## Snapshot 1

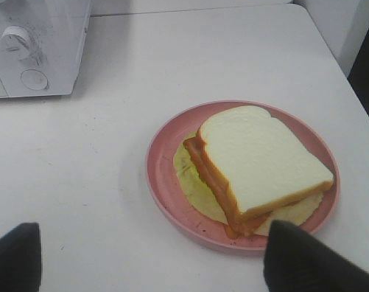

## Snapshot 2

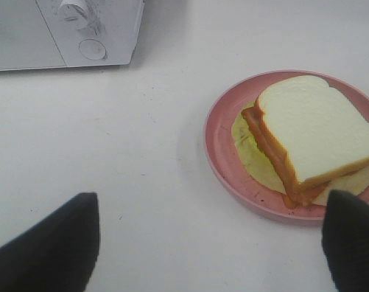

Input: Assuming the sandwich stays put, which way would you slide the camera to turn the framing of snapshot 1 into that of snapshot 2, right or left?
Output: Left.
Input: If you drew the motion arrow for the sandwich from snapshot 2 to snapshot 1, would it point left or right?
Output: Left.
